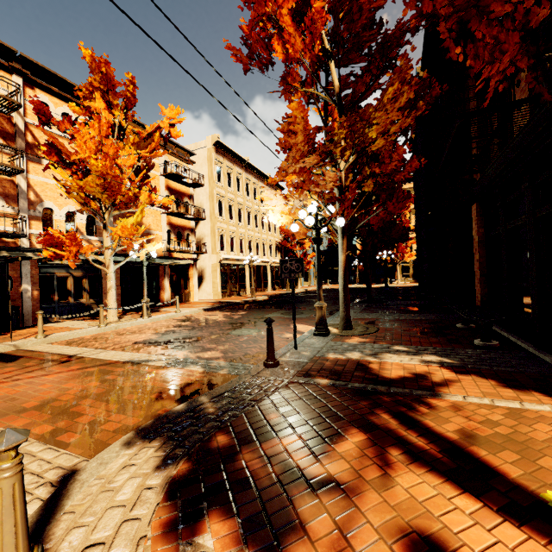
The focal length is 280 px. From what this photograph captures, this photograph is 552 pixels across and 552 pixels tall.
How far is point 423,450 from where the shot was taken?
2486mm

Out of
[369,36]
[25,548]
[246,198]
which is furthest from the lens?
[246,198]

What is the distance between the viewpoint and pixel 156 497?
221cm

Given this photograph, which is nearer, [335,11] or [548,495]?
[548,495]

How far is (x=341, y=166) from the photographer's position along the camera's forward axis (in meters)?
7.16

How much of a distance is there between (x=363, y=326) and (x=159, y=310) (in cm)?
1205

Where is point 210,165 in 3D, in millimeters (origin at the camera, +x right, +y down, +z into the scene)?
(-5554, -9330, 23234)

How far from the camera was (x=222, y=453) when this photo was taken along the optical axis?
9.02 feet

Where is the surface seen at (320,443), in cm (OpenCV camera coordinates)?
(43, 163, 269)

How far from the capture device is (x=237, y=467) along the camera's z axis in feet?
8.32

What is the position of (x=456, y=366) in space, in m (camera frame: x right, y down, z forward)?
(2.97, 1.50, 4.54)

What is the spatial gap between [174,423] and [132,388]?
1728mm

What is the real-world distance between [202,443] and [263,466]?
2.61 ft

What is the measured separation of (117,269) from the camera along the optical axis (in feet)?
53.0

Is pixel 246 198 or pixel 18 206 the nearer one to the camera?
pixel 18 206

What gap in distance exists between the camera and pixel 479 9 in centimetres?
151

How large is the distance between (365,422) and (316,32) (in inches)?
301

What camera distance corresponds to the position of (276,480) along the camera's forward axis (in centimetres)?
232

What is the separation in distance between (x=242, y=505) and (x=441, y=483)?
152 centimetres

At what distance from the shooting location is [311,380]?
4.23 metres

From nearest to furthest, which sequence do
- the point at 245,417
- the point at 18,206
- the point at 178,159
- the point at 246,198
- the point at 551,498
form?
the point at 551,498 < the point at 245,417 < the point at 18,206 < the point at 178,159 < the point at 246,198

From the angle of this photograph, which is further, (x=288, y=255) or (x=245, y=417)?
(x=288, y=255)

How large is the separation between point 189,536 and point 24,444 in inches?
100.0
